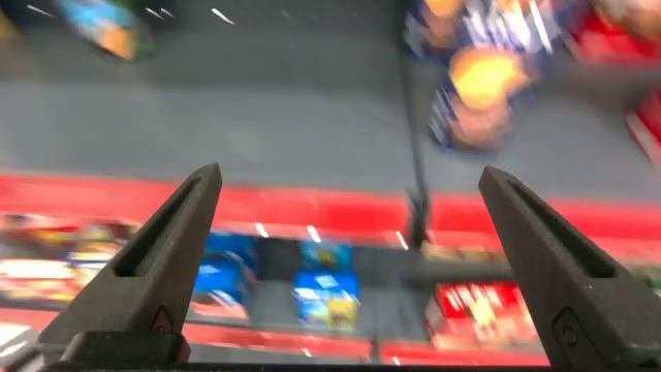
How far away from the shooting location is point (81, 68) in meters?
0.409

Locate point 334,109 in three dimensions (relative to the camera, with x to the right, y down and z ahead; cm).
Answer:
(0.4, -7.9, 35.9)

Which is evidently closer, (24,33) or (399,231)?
(399,231)

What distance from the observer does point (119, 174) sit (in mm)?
298

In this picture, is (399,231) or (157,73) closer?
(399,231)

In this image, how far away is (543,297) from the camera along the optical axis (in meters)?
0.087

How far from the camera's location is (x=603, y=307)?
6.9 centimetres

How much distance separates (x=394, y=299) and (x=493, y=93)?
1.608ft

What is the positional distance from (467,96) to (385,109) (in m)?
0.104

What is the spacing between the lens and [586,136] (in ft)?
1.087

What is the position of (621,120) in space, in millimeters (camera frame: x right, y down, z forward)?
(300, -65, 347)

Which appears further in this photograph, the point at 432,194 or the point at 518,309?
the point at 518,309

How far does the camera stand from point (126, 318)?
6.5 centimetres

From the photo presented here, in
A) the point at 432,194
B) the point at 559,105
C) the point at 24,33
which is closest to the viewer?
the point at 432,194

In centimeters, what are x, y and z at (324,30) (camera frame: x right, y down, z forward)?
(-0.8, -21.2, 47.0)

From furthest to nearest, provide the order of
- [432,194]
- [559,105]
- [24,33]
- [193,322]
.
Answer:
[193,322] > [24,33] > [559,105] > [432,194]

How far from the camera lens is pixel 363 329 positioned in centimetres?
62.0

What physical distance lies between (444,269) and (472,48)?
53.8 cm

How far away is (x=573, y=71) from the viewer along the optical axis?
1.334ft

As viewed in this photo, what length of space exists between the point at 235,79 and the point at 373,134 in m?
0.180

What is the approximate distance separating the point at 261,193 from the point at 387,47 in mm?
284

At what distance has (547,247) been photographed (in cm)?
8.5
